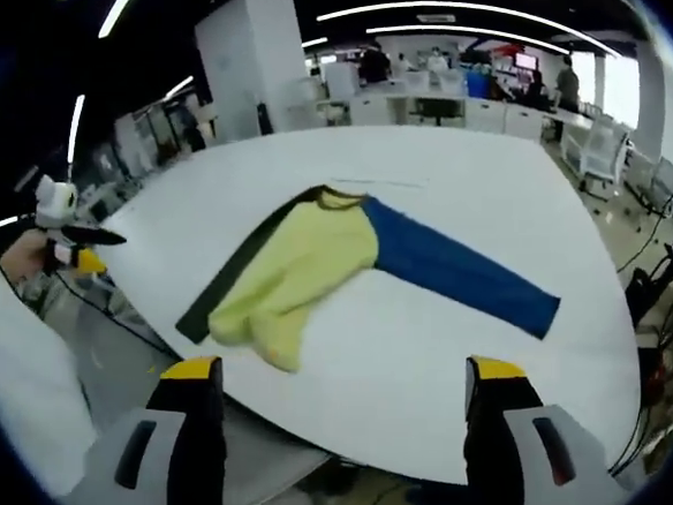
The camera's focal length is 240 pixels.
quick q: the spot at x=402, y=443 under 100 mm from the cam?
No.
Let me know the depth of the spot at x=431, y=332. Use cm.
Approximately 29.3 cm.
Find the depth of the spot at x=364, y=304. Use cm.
Approximately 34.9 cm.
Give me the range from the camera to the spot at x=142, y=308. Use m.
Approximately 0.433 m.
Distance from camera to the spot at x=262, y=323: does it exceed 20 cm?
Yes.
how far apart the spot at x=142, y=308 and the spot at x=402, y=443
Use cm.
Approximately 58.4 cm.
